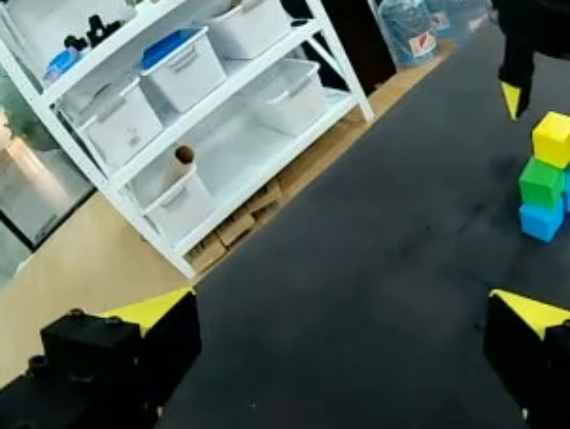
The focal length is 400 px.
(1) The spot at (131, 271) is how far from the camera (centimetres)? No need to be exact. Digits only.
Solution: 195
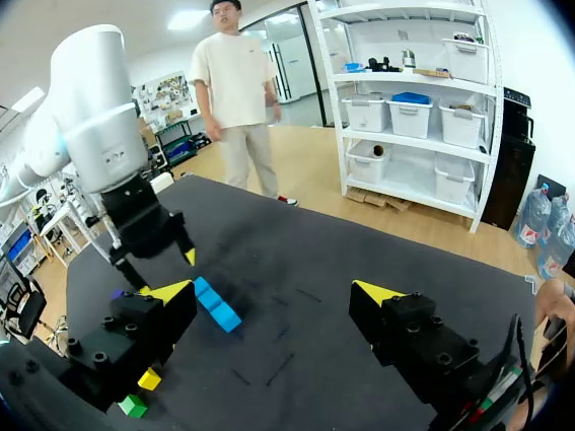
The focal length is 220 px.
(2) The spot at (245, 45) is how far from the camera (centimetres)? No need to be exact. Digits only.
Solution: 94
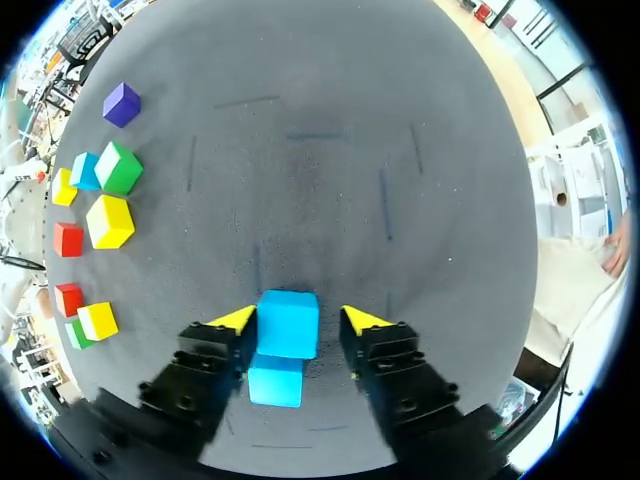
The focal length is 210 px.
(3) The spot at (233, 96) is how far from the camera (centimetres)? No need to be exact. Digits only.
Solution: 13
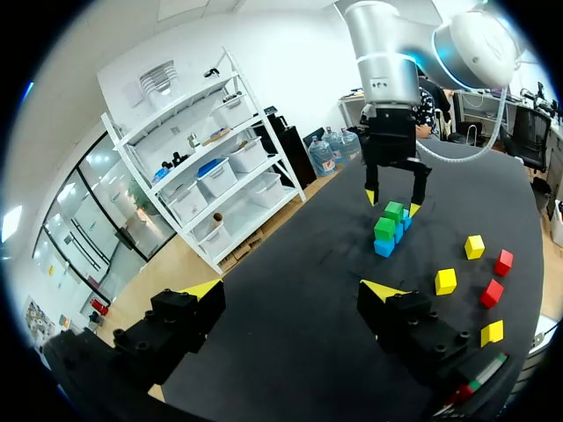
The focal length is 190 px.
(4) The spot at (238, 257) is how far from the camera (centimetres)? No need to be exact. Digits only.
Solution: 159
